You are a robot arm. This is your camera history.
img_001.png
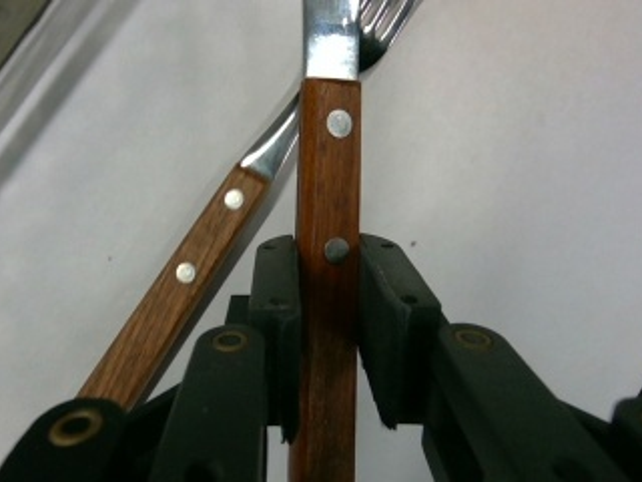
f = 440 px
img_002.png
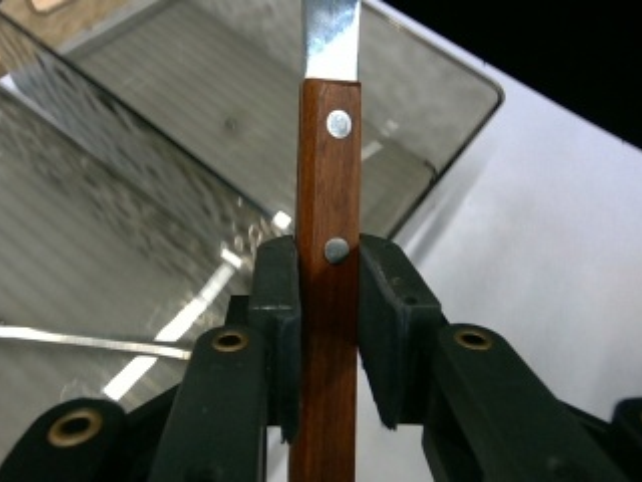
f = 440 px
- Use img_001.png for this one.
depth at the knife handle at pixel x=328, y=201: 8.3 cm.
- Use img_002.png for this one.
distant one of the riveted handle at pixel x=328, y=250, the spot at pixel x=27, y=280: The spot at pixel x=27, y=280.
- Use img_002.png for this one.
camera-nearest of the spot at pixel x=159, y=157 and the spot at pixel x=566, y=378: The spot at pixel x=159, y=157.
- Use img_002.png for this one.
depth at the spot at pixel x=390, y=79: 28.4 cm.
